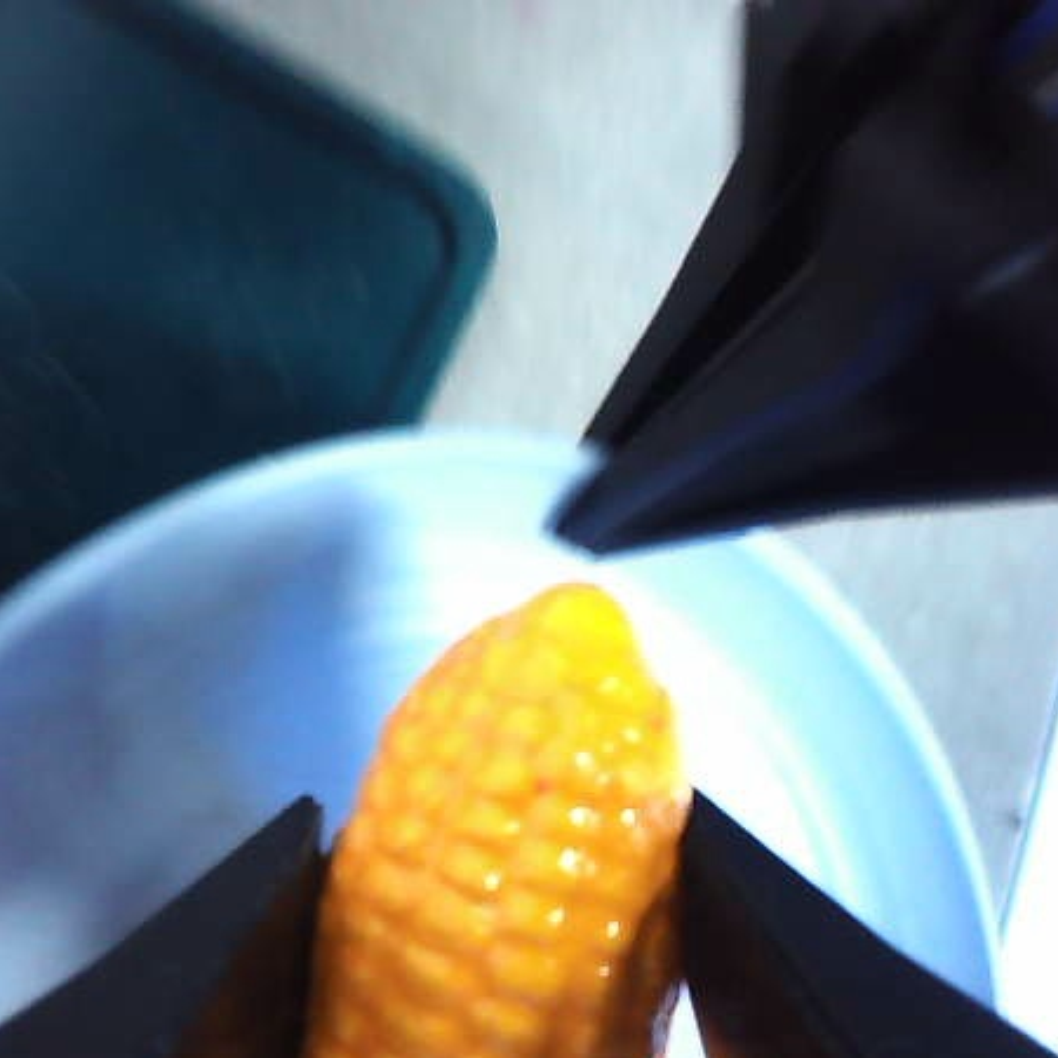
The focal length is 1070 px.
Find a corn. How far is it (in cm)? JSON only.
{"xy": [494, 988], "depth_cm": 8.9}
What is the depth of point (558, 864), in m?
0.09
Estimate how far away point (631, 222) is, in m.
0.33
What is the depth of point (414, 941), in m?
0.09
